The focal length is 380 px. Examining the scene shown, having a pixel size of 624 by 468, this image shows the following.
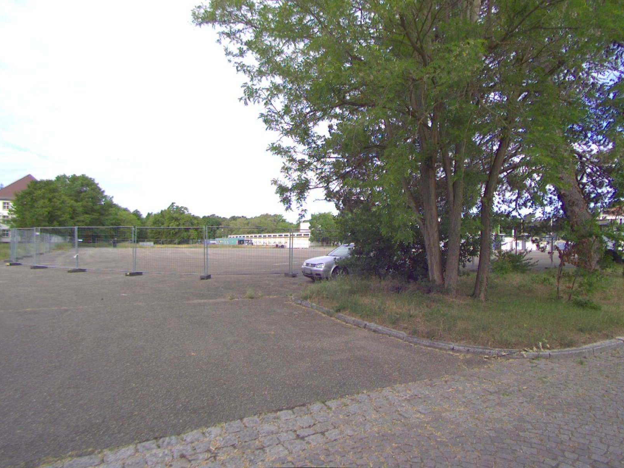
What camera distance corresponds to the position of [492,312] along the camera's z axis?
7174 millimetres

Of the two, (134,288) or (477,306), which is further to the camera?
(134,288)

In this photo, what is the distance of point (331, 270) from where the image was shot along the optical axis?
1133 centimetres

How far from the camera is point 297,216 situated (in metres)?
11.4

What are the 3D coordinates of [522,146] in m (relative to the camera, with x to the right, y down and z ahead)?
(2.50, -1.00, 4.57)

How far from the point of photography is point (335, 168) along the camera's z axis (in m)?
11.1

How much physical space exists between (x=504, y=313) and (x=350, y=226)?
15.5 ft

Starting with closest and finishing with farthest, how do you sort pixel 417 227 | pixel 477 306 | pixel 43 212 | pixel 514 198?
pixel 477 306 → pixel 417 227 → pixel 514 198 → pixel 43 212

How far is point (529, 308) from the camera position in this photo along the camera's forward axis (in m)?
7.37

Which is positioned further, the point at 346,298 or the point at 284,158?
the point at 284,158

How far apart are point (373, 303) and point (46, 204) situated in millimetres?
73780

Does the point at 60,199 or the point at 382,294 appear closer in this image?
the point at 382,294

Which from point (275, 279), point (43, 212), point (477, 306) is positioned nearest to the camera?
point (477, 306)

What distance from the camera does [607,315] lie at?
6990 millimetres

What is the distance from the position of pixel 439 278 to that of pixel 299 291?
12.2 ft

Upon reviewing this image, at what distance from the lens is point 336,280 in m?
9.72

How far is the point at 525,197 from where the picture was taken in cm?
608

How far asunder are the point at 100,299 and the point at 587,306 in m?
10.7

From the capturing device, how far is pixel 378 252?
11844 mm

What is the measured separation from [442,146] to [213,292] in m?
7.06

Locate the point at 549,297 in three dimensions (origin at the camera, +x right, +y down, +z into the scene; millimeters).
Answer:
(5375, 1378, 8647)

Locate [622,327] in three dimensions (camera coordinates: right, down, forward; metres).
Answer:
(5.48, 1.59, 6.75)

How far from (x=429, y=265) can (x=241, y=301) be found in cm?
468
